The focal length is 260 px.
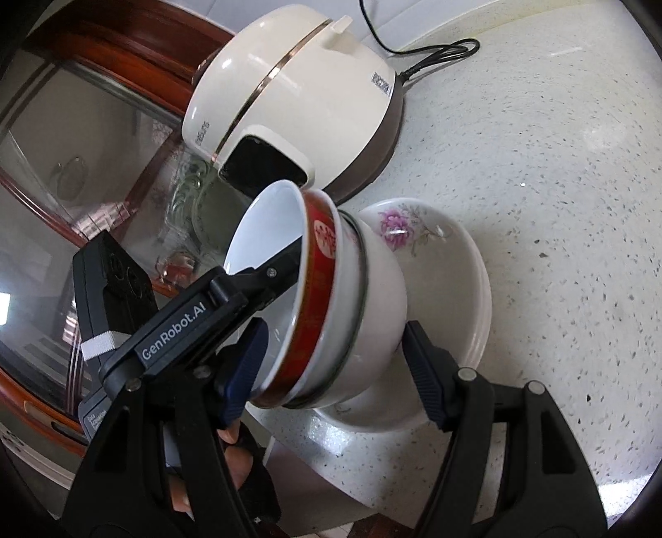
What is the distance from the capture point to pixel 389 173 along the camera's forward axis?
9.83 inches

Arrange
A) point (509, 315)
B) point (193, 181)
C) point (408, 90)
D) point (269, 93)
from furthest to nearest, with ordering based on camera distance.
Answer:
point (193, 181), point (408, 90), point (269, 93), point (509, 315)

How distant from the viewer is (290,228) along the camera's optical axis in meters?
0.148

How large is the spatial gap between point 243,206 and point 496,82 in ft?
1.836

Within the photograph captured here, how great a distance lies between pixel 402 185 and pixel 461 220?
0.083 metres

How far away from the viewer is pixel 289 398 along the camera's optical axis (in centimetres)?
8.8

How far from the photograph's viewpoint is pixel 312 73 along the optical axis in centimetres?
16.1

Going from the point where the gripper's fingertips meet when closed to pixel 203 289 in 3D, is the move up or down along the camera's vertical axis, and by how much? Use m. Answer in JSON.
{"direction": "up", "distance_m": 0.025}

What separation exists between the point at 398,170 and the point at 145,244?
0.404 metres

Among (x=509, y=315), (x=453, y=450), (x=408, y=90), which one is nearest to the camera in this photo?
(x=453, y=450)

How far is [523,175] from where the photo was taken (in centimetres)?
12.8

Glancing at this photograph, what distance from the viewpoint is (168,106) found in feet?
1.118

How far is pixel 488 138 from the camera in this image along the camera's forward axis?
16.3 cm

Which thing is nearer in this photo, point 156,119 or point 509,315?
point 509,315

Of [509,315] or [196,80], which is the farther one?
[196,80]

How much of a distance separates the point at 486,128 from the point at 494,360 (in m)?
0.186

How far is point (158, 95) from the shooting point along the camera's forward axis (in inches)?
12.77

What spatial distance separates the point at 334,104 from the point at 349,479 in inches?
10.88

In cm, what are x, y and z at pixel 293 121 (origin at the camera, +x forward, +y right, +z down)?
(17.1, -2.9, -10.7)

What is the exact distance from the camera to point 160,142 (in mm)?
350

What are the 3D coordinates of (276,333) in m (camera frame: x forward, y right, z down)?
(0.136, -0.031, 0.041)

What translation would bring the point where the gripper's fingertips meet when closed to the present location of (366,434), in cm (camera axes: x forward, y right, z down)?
(0.7, 2.2, 7.6)

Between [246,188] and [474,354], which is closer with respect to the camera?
[474,354]

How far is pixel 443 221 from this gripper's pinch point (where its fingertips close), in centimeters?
8.7

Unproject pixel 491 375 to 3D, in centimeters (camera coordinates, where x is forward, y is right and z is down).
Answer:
(10.1, 8.1, 5.8)

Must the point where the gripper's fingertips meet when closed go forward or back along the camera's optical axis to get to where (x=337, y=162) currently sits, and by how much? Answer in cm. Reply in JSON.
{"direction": "forward", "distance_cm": 6.7}

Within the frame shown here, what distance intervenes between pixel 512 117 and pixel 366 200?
0.171 metres
